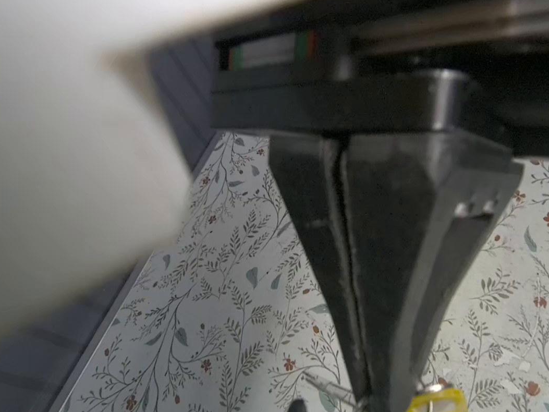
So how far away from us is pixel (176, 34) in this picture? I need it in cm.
2.7 cm.
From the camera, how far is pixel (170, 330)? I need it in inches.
20.3 in.
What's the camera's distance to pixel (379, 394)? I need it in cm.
8.9 cm.
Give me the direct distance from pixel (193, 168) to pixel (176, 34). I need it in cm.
72.5 cm.
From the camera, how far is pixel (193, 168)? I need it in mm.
735 mm.
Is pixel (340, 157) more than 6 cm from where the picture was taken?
Yes.
